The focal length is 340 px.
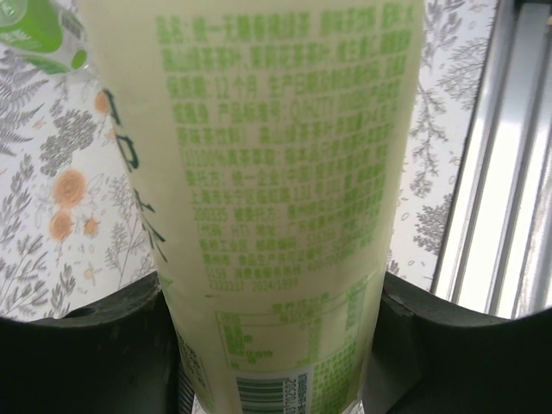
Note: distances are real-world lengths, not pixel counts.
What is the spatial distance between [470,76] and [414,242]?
0.159 m

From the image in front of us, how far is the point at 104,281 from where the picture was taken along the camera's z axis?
0.344 meters

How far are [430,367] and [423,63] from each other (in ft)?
1.040

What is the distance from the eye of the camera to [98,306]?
7.8cm

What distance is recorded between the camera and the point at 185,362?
0.292 feet

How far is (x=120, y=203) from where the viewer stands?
35.4 cm

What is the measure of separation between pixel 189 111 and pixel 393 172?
0.128 feet

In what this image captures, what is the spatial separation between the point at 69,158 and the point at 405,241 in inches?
14.30

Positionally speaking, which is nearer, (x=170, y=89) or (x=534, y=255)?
(x=170, y=89)

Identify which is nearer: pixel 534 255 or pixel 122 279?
pixel 534 255

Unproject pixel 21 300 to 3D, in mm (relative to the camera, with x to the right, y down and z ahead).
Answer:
(-270, 100, 360)

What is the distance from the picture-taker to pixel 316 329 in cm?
7.1

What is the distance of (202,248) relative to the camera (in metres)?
0.060

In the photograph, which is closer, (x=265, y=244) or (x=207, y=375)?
(x=265, y=244)

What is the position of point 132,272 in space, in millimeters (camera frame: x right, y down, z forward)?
(-141, 66, 339)

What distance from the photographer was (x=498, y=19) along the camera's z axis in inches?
11.98

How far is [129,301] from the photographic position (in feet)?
0.267

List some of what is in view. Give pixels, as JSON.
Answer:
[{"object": "yellowish clear plastic bottle", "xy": [276, 173]}]
